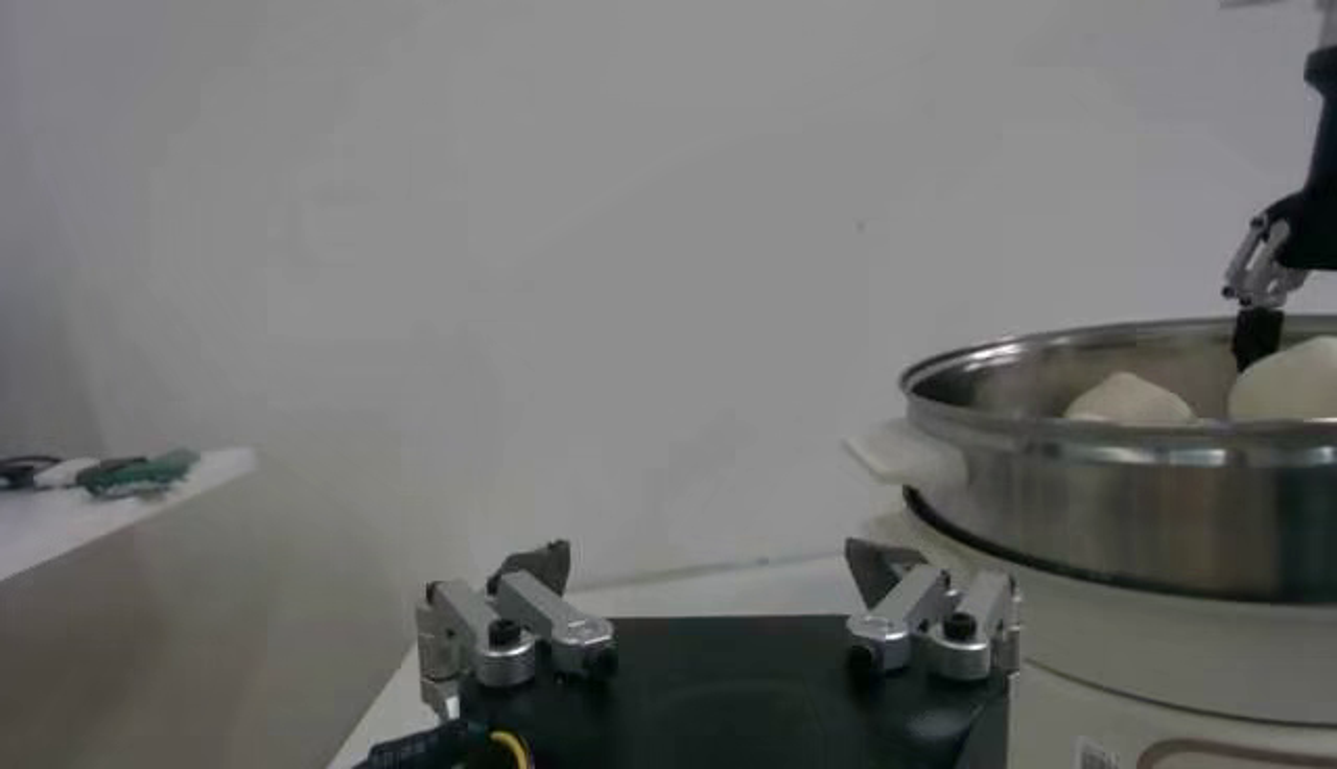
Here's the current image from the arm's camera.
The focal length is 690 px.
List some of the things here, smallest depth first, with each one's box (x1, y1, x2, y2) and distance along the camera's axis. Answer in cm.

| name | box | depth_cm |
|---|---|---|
| metal steamer basket | [850, 320, 1337, 604] | 26.1 |
| white electric steamer pot | [848, 320, 1337, 769] | 27.6 |
| green object | [79, 449, 201, 499] | 48.9 |

